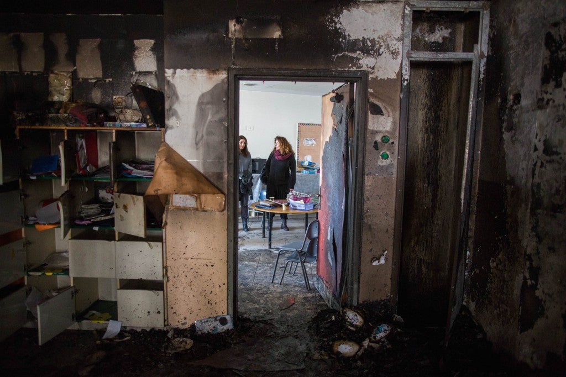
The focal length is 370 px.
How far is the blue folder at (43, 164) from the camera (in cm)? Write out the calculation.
Edge pixels: (30, 166), (59, 163)
Physical span ~ 24.6 cm
Apparent span = sqrt((59 - 30)**2 + (166 - 163)**2) = 29 px
Depth = focal length * physical span / apparent span = 370 * 24.6 / 29 = 313.9 cm
